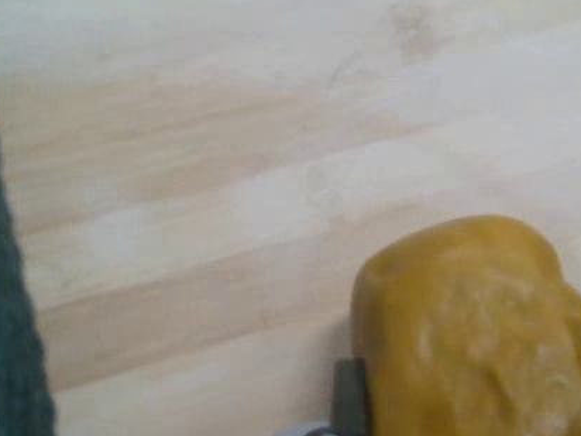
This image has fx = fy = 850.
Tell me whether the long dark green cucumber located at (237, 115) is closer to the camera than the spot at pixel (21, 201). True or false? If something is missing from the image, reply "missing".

missing

Let me know the depth of the spot at pixel (212, 346).

22.2cm.

The spot at pixel (396, 0) to the spot at pixel (499, 368), how far?

15.7cm.

